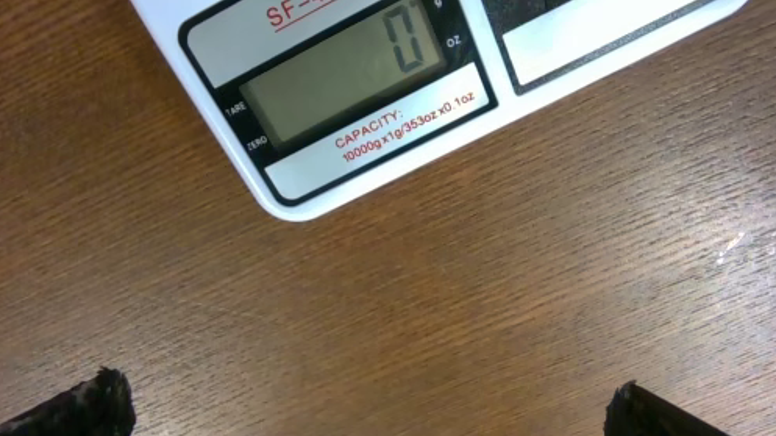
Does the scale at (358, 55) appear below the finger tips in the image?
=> No.
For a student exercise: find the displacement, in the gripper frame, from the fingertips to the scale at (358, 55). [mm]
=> That's 5 millimeters left, 54 millimeters up and 69 millimeters forward.
